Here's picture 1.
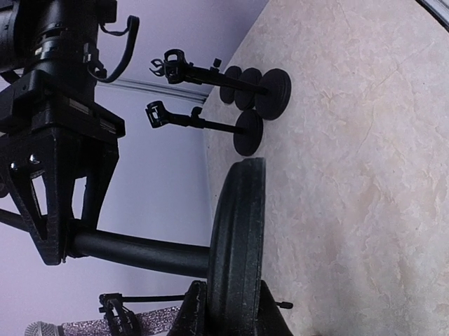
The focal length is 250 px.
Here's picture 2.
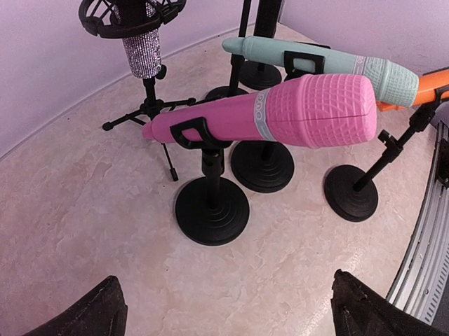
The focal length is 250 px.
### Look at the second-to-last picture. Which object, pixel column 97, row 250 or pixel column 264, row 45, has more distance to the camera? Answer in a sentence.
Of pixel column 97, row 250 and pixel column 264, row 45, the camera is farther from pixel column 264, row 45.

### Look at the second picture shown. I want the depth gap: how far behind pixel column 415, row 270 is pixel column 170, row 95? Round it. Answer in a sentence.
The depth of pixel column 170, row 95 exceeds that of pixel column 415, row 270 by 17 cm.

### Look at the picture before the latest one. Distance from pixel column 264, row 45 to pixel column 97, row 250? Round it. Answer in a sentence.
The vector from pixel column 97, row 250 to pixel column 264, row 45 has a length of 58 cm.

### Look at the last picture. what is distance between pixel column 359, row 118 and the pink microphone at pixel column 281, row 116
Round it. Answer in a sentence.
The distance separating pixel column 359, row 118 and the pink microphone at pixel column 281, row 116 is roughly 4 cm.

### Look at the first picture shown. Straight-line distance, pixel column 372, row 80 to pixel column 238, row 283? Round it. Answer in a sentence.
As the crow flies, pixel column 372, row 80 to pixel column 238, row 283 is 33 cm.

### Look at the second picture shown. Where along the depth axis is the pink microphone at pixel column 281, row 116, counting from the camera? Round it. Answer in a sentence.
The depth of the pink microphone at pixel column 281, row 116 is 13 cm.

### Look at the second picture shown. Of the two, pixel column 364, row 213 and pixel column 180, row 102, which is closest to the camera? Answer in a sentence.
Checking pixel column 364, row 213 against pixel column 180, row 102, the one with less depth is pixel column 364, row 213.

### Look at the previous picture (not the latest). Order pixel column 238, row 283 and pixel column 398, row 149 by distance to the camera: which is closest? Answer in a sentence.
Of pixel column 238, row 283 and pixel column 398, row 149, the one in front from the camera's view is pixel column 238, row 283.

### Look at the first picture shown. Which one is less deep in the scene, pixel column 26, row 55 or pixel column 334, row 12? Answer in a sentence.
Out of pixel column 26, row 55 and pixel column 334, row 12, closest to the camera is pixel column 26, row 55.

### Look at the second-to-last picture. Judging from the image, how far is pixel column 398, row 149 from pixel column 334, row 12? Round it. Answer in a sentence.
The Euclidean distance from pixel column 398, row 149 to pixel column 334, row 12 measures 27 cm.

